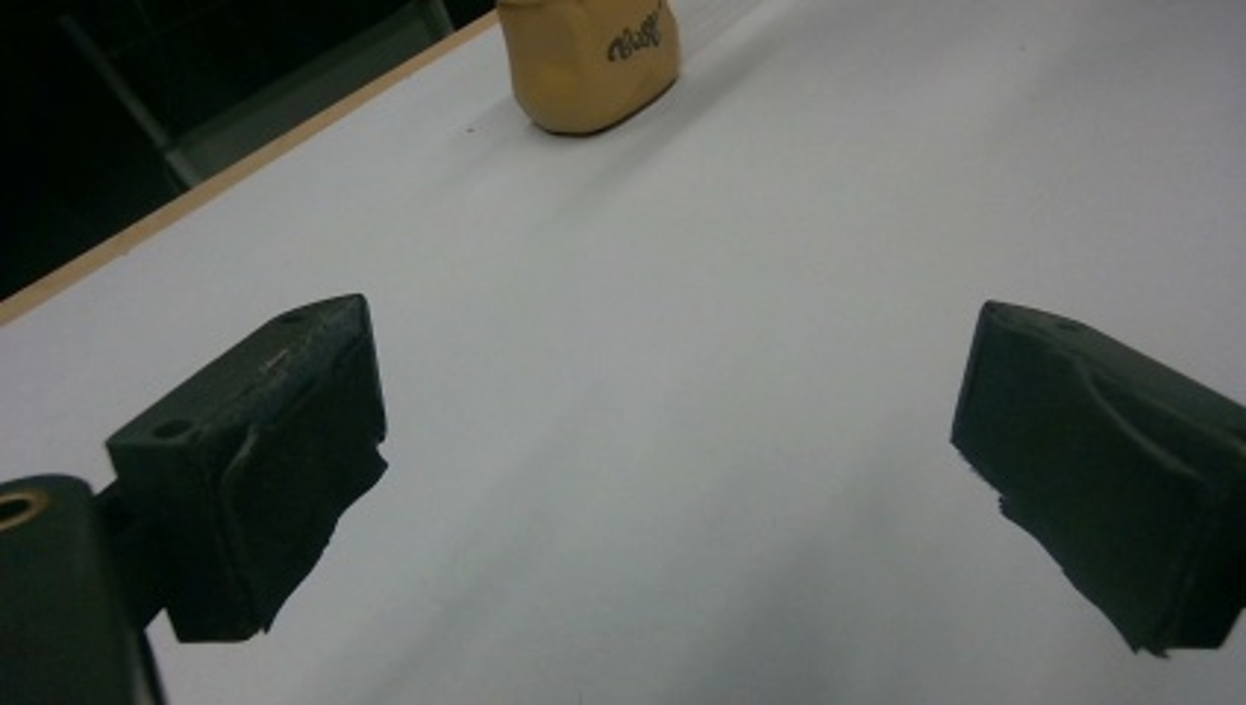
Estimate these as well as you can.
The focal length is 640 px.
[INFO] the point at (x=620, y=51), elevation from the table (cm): 3.3
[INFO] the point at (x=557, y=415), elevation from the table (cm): 0.0
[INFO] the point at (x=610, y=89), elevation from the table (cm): 2.0
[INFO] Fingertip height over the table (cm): 5.4
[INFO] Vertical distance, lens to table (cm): 13.4
